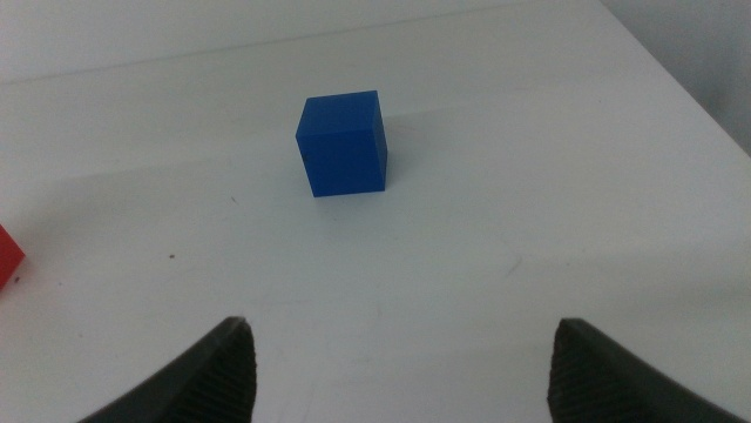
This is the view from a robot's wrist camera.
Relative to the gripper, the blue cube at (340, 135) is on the left.
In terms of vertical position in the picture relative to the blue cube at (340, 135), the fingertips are further down.
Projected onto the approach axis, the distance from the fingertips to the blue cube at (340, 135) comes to 23 centimetres.
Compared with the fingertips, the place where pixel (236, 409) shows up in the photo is lower.
